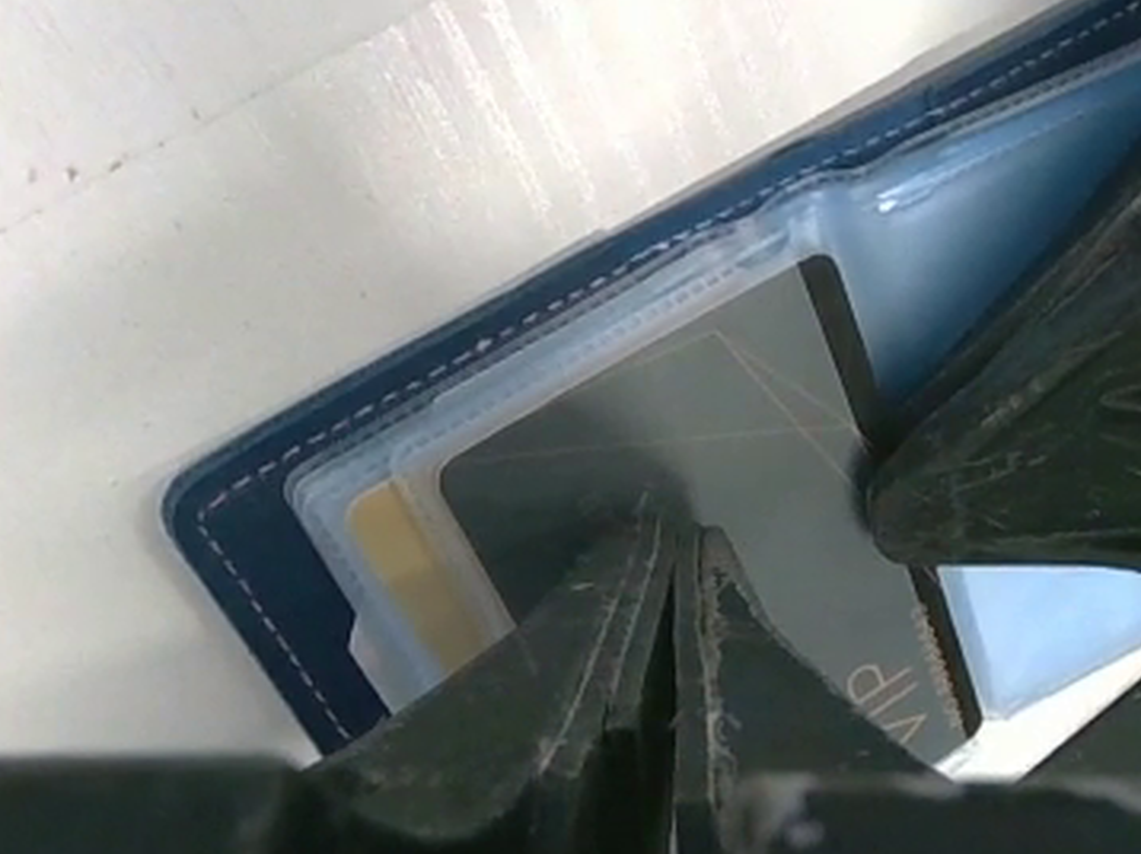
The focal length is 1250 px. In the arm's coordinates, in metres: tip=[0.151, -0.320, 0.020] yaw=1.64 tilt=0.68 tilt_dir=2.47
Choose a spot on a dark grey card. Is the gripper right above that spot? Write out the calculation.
Dark grey card: at (728, 422)
Going straight down, the gripper lands at: (626, 494)
Offset right in the picture ≈ 0.011 m
Offset up in the picture ≈ 0.010 m
Picture right, in the arm's axes = (cos(yaw), sin(yaw)) = (cos(1.64), sin(1.64)) = (-0.069, 0.998)
Picture up, in the arm's axes = (-sin(yaw), cos(yaw)) = (-0.998, -0.069)
Move = offset right · picture right + offset up · picture up = 0.011 · (-0.069, 0.998) + 0.010 · (-0.998, -0.069) = (-0.011, 0.010) m
Target = tip + move = (0.151, -0.320) + (-0.011, 0.010) = (0.140, -0.310) m
Distance to move = √((-0.011)² + 0.010²) = 0.015 m
Lined up (within 0.02 m)? 0.015 < 0.02, so yes
